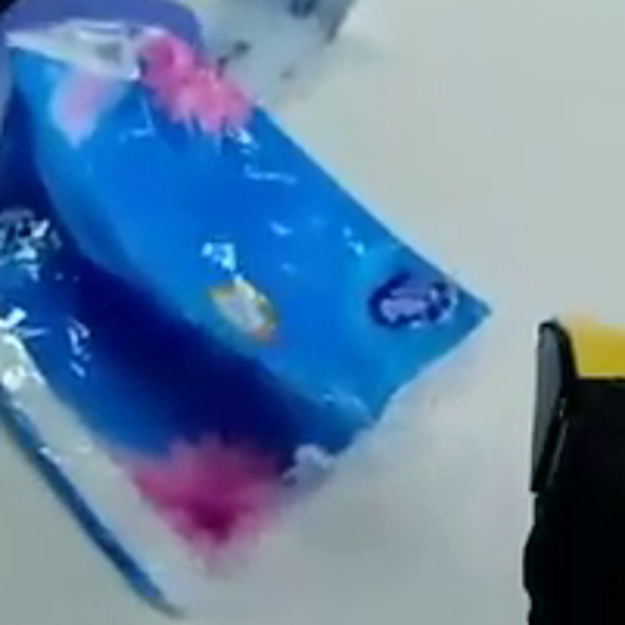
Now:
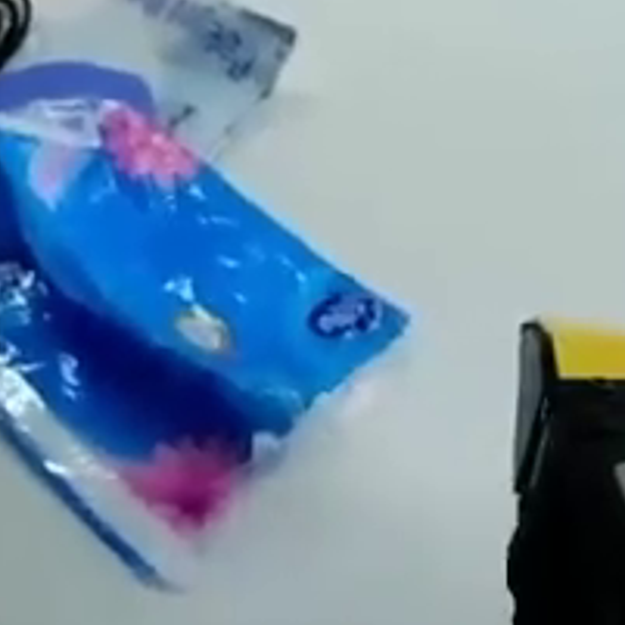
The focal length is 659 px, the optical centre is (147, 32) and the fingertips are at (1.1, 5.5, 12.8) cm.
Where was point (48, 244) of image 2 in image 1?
[67, 189]
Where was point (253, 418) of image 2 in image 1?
[304, 427]
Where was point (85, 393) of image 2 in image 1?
[95, 369]
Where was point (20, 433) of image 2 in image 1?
[14, 410]
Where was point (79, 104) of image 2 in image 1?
[117, 28]
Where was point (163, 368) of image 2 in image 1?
[191, 349]
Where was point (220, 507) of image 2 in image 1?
[245, 524]
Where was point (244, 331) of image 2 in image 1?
[291, 311]
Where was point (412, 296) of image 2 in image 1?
[486, 282]
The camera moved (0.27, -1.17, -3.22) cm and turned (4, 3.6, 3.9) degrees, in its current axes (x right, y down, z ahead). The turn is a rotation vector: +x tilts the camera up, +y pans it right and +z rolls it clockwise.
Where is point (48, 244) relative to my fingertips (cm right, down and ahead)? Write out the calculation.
Match in image 1: (67, 189)
Lens distortion: too large to triangulate
Estimated depth ≈ 18.1 cm
Right of the camera ≈ -2.8 cm
Down from the camera ≈ 6.1 cm
From the fingertips = (right, down, depth) - fingertips = (-2.8, 6.1, 18.1) - (1.1, 5.5, 12.8) = (-3.9, 0.6, 5.3) cm
Between the fingers? no
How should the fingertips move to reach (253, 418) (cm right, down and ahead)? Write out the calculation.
Match in image 1: (304, 427)
Lens distortion: too large to triangulate
Estimated depth ≈ 13.5 cm
Right of the camera ≈ 2.5 cm
Down from the camera ≈ 9.1 cm
From the fingertips = (right, down, depth) - fingertips = (2.5, 9.1, 13.5) - (1.1, 5.5, 12.8) = (1.4, 3.6, 0.7) cm
Between the fingers? no
